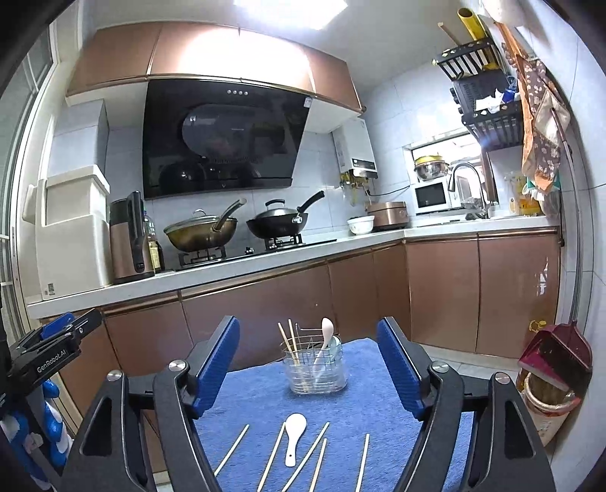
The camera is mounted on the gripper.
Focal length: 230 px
The spot at pixel [403, 127] — depth (millimetres)? Answer: 1626
How far away from the viewer does the blue towel at pixel [379, 413] sit (millimetres)? Answer: 394
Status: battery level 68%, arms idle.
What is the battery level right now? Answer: The battery level is 68%.
Along the viewing direction, how far away is the spot at pixel [328, 150] (millimetres)? Answer: 1699
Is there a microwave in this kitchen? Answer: Yes, a white one.
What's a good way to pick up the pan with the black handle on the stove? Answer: Hold it by its handle.
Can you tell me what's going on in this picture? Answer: Black and blue robot grippers are positioned over a blue cloth with utensils on it, in a kitchen with brown cabinets and pans on the stove.
closer to camera: the white spoon at pixel [326, 335] or the spot at pixel [501, 298]? Answer: white spoon at pixel [326, 335]
